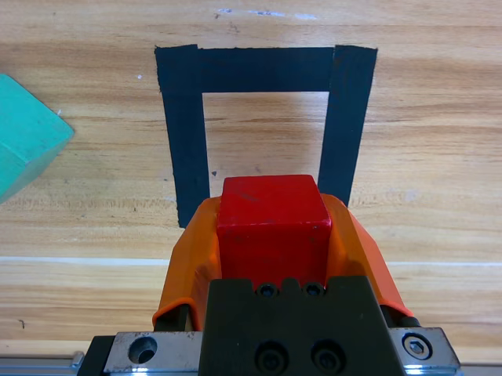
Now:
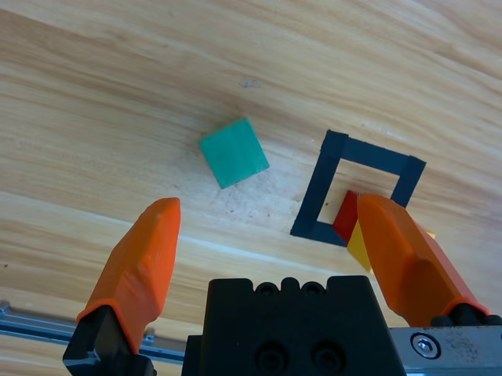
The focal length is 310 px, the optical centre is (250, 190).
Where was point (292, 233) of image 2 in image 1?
[181, 224]
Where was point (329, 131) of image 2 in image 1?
[157, 50]
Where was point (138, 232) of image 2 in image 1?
on the gripper
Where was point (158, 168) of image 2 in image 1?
out of view
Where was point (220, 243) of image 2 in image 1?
[95, 256]
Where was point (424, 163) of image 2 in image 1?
[374, 51]
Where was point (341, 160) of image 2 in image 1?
[205, 95]
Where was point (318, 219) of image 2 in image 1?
[213, 198]
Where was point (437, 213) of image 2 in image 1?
[427, 139]
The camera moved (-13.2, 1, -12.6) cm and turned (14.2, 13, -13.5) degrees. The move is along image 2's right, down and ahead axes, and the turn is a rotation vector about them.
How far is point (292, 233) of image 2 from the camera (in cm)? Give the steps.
Same point in image 1: (181, 224)
Lens distortion: small
Corrected for the turn = (181, 224) rotated by (-14.2, -13, 13.5) degrees = (79, 283)
Disparity in x = 79 - 292 = -213 px
Pixels from centre = 79 - 250 = -171 px
Depth = (focal length · move right - pixels from centre · move ahead) / disparity = (310 · (-13.2) - (-171) · (-12.6)) / (-213) = (-4092 - 2154.6) / (-213) = -6246.6 / (-213) = 29.3 cm
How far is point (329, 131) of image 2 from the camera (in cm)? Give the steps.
Same point in image 1: (157, 50)
Lens distortion: small
Corrected for the turn = (157, 50) rotated by (-14.2, -13, 13.5) degrees = (114, 101)
Disparity in x = 114 - 329 = -215 px
Pixels from centre = 114 - 250 = -136 px
Depth = (focal length · move right - pixels from centre · move ahead) / disparity = (310 · (-13.2) - (-136) · (-12.6)) / (-215) = (-4092 - 1713.6) / (-215) = -5805.6 / (-215) = 27.0 cm
